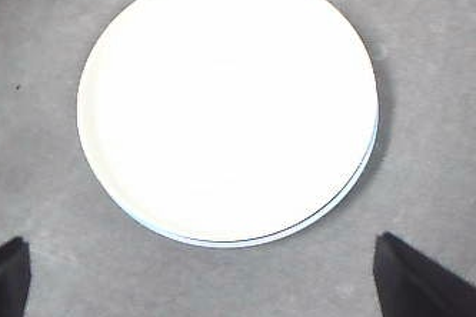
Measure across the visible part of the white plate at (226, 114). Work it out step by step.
Real size ≈ 20.8 cm
Opposite edges: (77, 108), (376, 108)
Size in the image = 376 - 77 = 299 px
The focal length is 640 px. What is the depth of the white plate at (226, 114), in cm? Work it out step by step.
Depth = focal length × real size / size in the image = 640 × 20.8 / 299 = 44.5 cm
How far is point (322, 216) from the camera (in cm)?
41.7
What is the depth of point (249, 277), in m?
0.404
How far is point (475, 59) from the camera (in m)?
0.460
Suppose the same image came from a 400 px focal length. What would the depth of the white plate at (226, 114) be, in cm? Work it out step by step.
Depth = focal length × real size / size in the image = 400 × 20.8 / 299 = 27.8 cm
